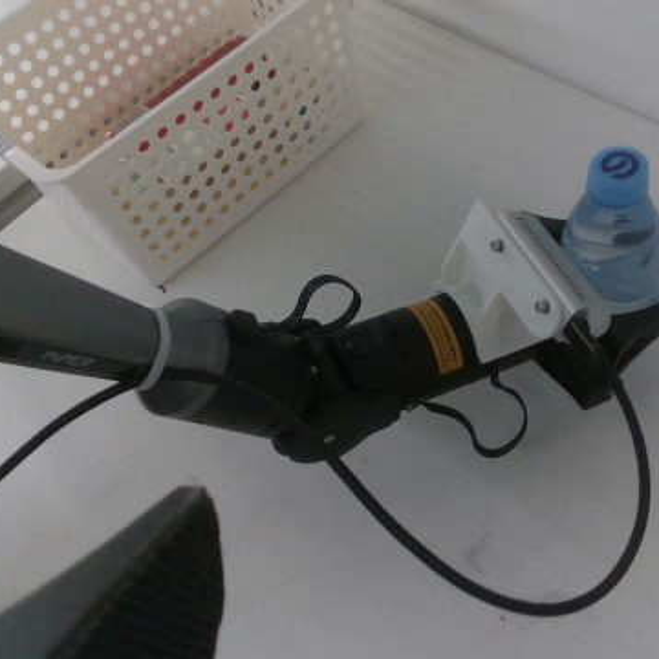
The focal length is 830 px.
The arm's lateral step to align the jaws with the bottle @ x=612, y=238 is 94mm right.
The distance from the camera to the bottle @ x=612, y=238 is 447mm.
